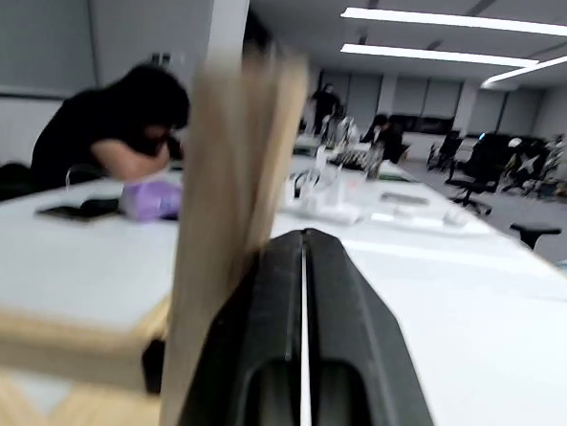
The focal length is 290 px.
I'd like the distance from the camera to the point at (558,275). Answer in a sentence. It's roughly 52.0 cm from the lens.
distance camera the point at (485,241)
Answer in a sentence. The depth is 66.5 cm.
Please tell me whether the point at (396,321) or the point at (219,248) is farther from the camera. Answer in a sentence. The point at (219,248), it's more distant.
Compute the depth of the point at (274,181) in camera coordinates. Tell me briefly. Estimated at 8.5 cm.
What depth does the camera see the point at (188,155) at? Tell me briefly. 8.6 cm or so.
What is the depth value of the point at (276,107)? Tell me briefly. Close to 8.1 cm.
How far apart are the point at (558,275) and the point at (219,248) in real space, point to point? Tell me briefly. Straight line: 69.8 cm.
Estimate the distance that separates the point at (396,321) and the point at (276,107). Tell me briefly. Close to 6.2 cm.
